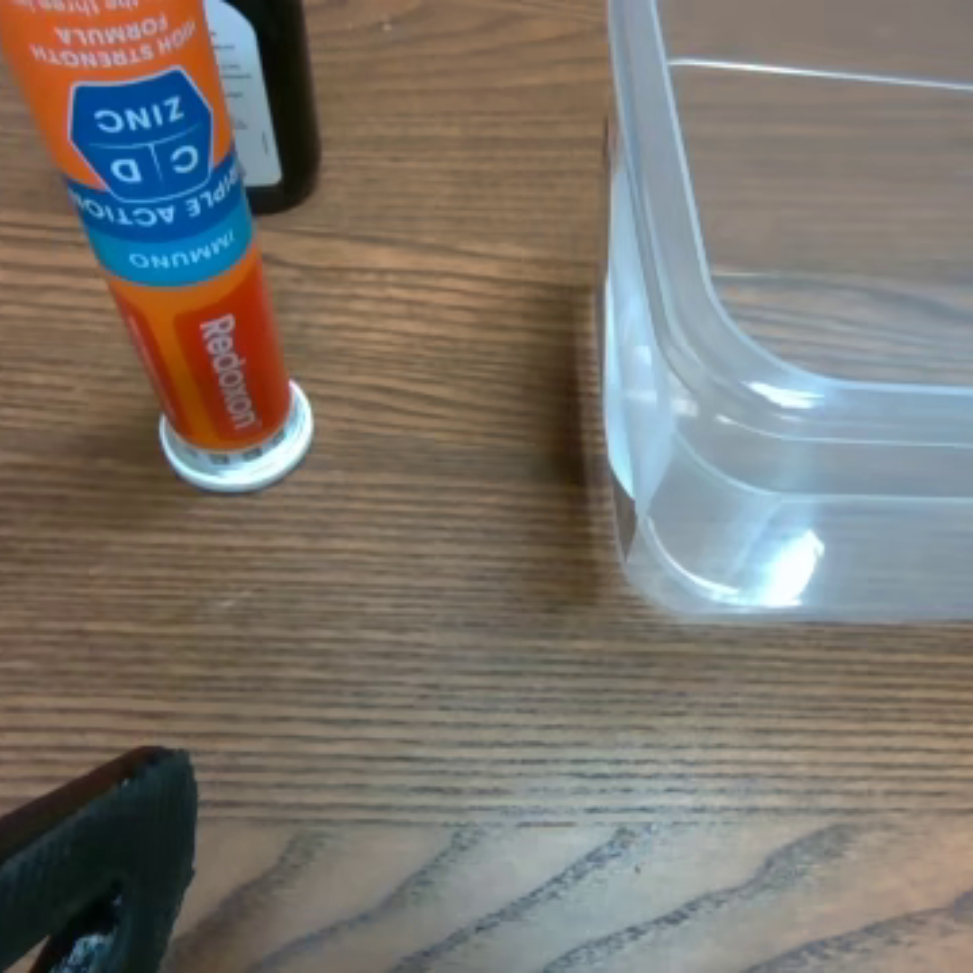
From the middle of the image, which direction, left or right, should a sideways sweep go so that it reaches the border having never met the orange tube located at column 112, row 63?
Right.

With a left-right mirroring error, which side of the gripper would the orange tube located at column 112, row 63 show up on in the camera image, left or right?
Right.

